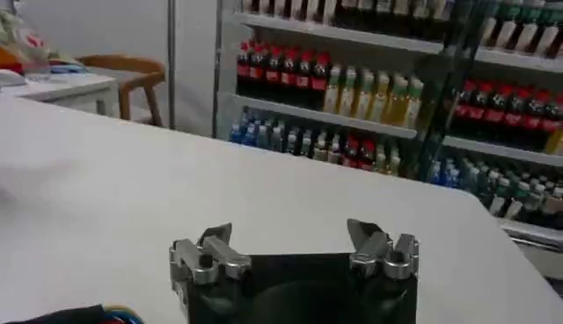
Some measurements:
The depth of the spot at (114, 95) is one hundred sixteen centimetres.
Subtracting the depth of the spot at (130, 282) from that of the spot at (358, 157) gives one hundred nine centimetres.
The estimated distance from the spot at (438, 35) to the spot at (126, 91) is one hundred forty-two centimetres.
